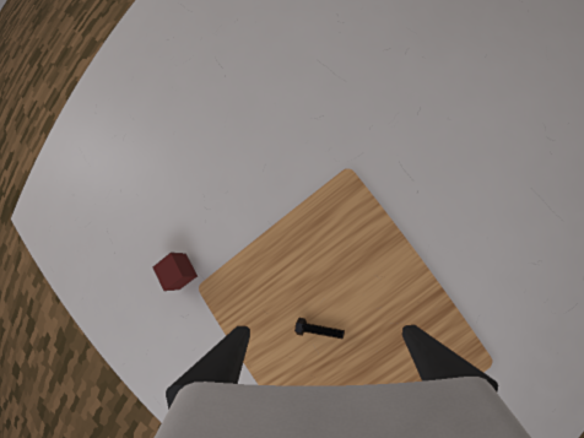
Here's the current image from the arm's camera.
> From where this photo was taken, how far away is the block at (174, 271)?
45.4 cm
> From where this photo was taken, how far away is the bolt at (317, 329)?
41.0 cm
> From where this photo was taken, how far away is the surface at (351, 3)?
46.5 cm
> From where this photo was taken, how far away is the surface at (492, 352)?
35.9 cm
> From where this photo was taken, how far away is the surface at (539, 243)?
35.7 cm
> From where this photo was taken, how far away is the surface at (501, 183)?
37.9 cm
